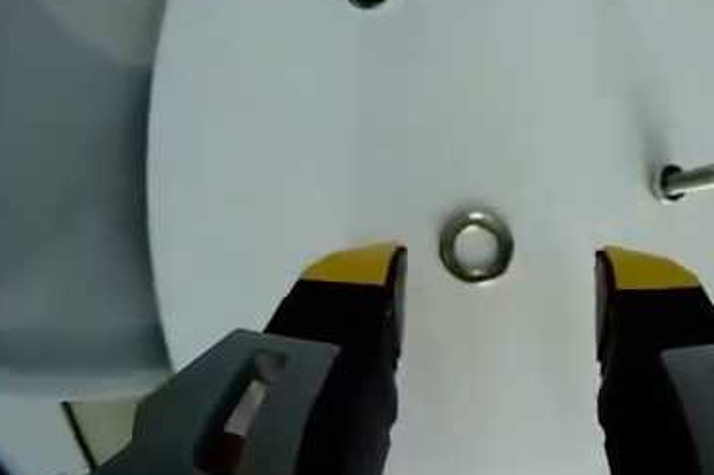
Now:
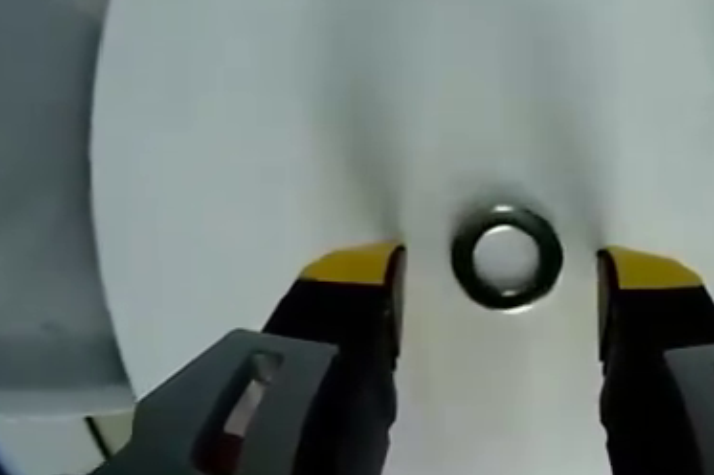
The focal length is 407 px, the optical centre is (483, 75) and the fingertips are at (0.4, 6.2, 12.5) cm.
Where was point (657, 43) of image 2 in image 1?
[585, 101]
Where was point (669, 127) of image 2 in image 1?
[590, 161]
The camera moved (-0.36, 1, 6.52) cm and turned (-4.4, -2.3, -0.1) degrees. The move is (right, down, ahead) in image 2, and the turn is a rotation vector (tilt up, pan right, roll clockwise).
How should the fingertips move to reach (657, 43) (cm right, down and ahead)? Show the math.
Same point in image 1: (585, 101)
Lens distortion: too large to triangulate
Estimated depth ≈ 14.0 cm
Right of the camera ≈ 6.4 cm
Down from the camera ≈ -1.2 cm
From the fingertips = (right, down, depth) - fingertips = (6.4, -1.2, 14.0) - (0.4, 6.2, 12.5) = (6.0, -7.4, 1.5) cm
If I closed now, would that point be between the fingertips? no
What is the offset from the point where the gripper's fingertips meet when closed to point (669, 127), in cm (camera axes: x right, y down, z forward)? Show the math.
Same point in image 1: (590, 161)
Lens distortion: too large to triangulate
Estimated depth ≈ 13.1 cm
Right of the camera ≈ 6.5 cm
Down from the camera ≈ 1.8 cm
From the fingertips = (right, down, depth) - fingertips = (6.5, 1.8, 13.1) - (0.4, 6.2, 12.5) = (6.1, -4.4, 0.6) cm
If I closed now, would that point be between the fingertips? no
